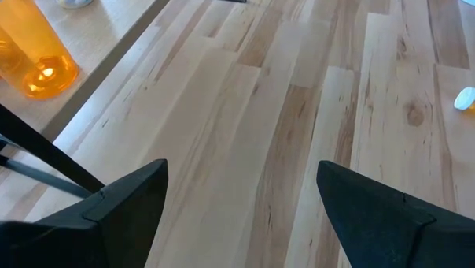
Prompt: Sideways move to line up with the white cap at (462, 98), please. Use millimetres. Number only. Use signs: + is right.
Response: +271

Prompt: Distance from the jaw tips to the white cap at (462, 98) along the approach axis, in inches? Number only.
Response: 7.8

